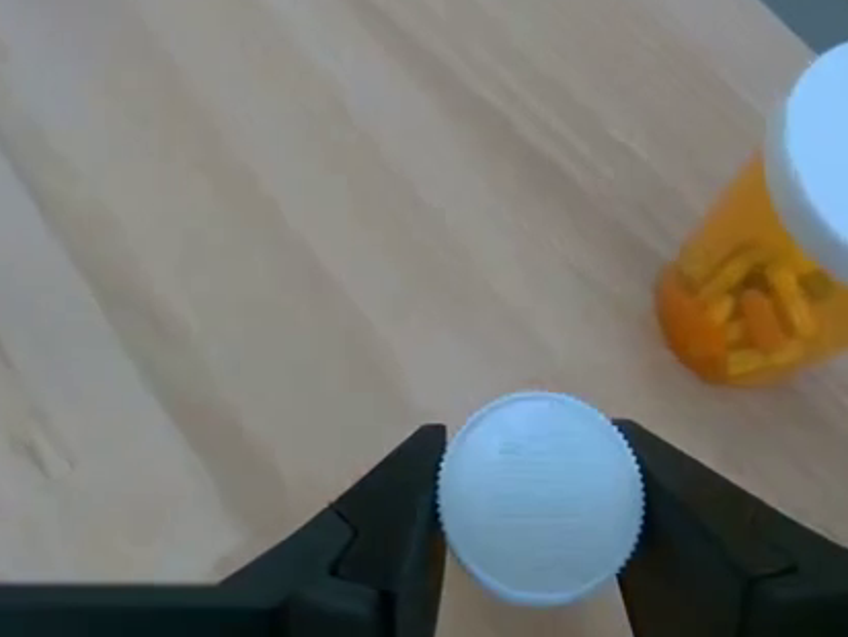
width of the white cap seen at [538, 490]: 0.025 meters
